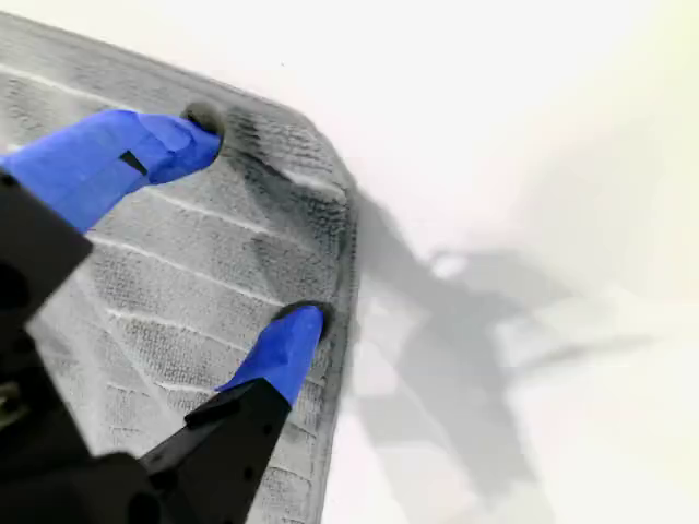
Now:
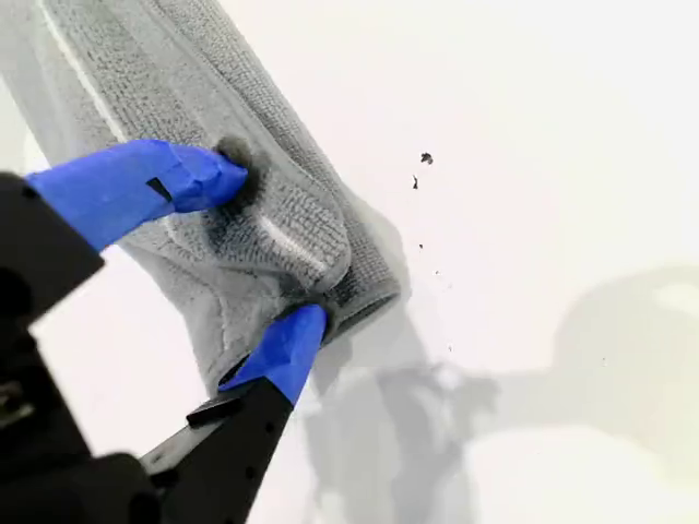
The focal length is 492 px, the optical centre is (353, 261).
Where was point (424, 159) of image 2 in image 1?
hidden
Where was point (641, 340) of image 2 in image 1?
out of view
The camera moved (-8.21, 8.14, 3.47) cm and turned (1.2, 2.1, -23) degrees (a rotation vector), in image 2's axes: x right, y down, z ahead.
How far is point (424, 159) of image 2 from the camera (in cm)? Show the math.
Match in image 1: hidden, so can't triangulate
Depth: about 15.6 cm
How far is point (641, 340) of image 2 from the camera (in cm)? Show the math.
Match in image 1: out of view, so can't triangulate
Depth: about 13.3 cm
